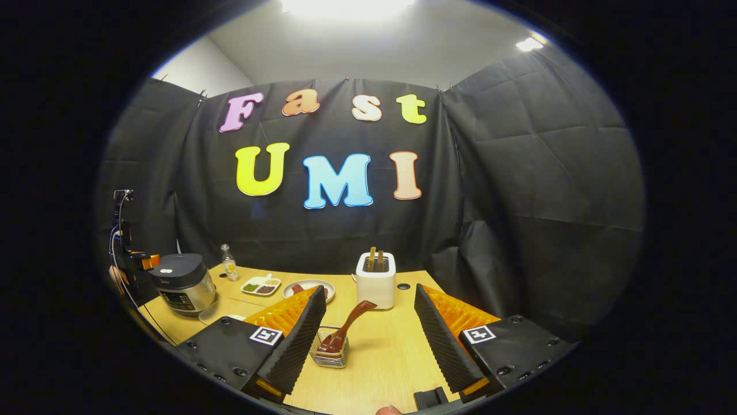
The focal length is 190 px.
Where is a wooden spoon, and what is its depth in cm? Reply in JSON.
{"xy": [357, 310], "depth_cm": 31.2}
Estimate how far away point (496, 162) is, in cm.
72.7
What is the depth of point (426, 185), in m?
1.076
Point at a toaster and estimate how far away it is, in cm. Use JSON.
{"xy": [375, 281], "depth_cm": 51.0}
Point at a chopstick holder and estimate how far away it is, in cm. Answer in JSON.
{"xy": [330, 349], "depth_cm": 25.7}
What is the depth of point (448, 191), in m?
1.036
